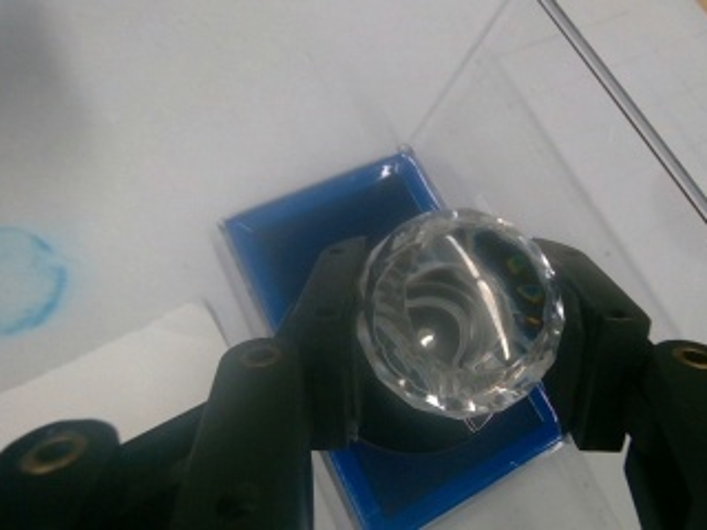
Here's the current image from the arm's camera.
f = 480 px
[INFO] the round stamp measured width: 3.6 centimeters
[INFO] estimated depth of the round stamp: 9.1 centimeters
